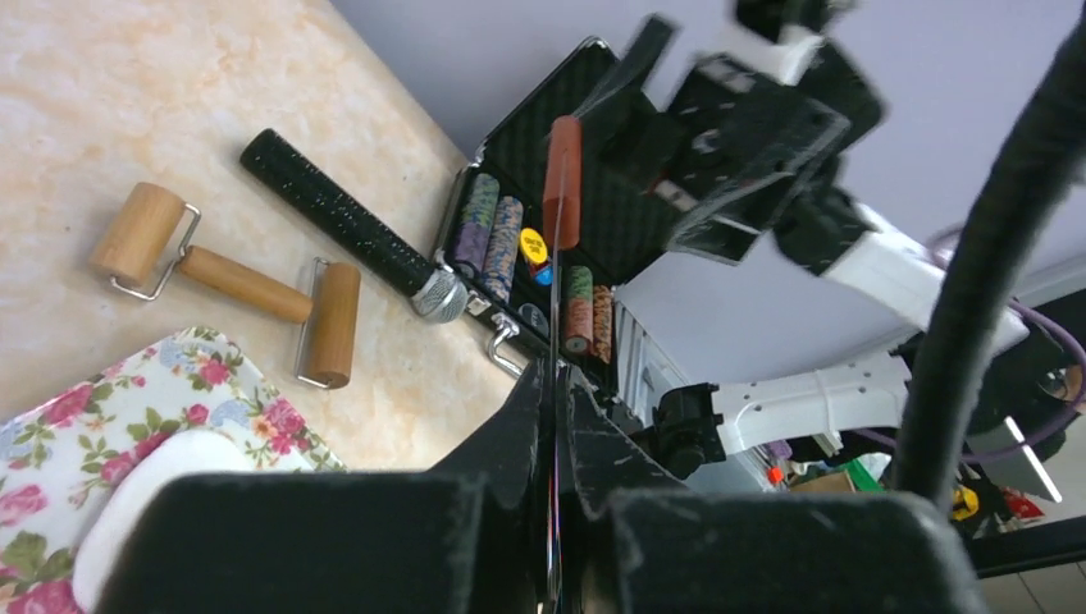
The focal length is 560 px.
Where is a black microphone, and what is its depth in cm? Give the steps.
Location: (273, 160)
Endpoints: (253, 141), (459, 314)
Size in the image = sqrt((459 - 253)^2 + (314 - 141)^2) = 269 px
True size: about 22.7 cm
Depth = focal length * true size / size in the image = 560 * 22.7 / 269 = 47.3 cm
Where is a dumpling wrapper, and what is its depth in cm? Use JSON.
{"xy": [197, 450], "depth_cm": 32.8}
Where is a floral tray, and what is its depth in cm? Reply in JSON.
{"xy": [190, 383], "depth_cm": 35.2}
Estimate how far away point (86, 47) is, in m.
0.407
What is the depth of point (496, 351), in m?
0.611
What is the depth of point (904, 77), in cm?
65.0
